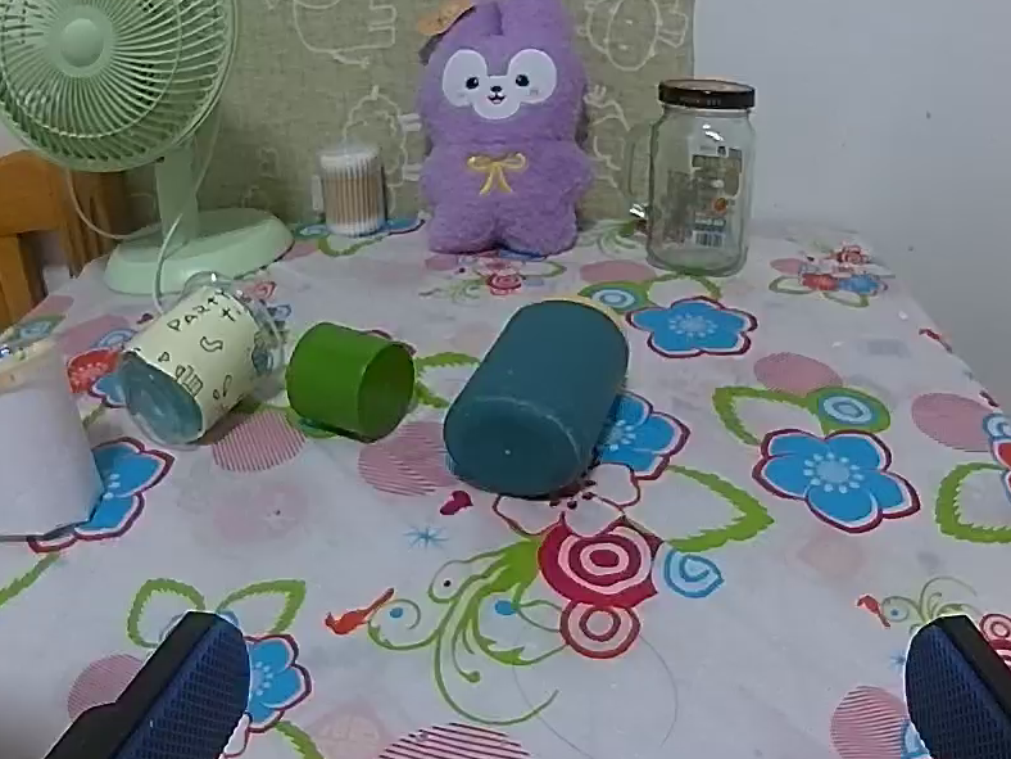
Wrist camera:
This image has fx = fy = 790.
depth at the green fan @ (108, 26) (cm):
43
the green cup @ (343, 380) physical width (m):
0.07
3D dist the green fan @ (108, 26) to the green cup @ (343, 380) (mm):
330
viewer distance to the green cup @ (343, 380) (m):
0.37
